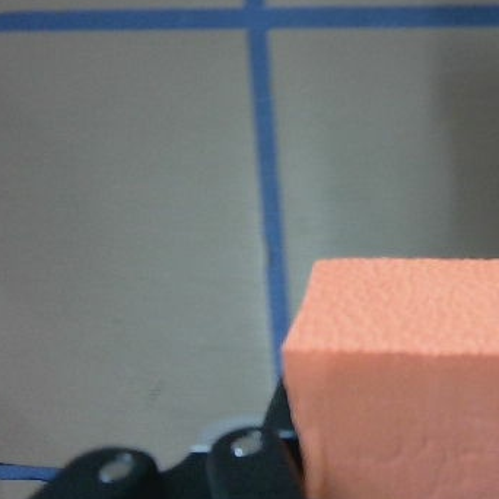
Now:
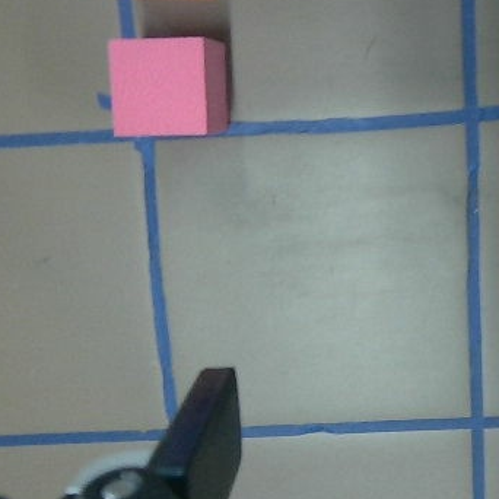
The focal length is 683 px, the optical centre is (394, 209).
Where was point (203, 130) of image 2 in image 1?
out of view
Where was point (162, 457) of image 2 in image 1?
on the gripper
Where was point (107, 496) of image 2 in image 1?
on the gripper
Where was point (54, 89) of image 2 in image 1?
out of view
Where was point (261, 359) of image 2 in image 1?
out of view
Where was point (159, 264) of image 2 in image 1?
out of view
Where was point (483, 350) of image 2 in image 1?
out of view
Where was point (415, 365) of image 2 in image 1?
out of view
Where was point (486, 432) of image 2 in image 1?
out of view
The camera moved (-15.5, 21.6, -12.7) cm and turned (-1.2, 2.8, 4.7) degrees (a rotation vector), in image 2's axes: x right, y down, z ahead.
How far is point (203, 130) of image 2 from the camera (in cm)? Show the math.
In image 1: out of view, so can't triangulate
Depth by eye ≈ 42.9 cm
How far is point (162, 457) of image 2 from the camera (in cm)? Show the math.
In image 1: it moves with the camera, so can't triangulate
Depth by eye ≈ 11.0 cm
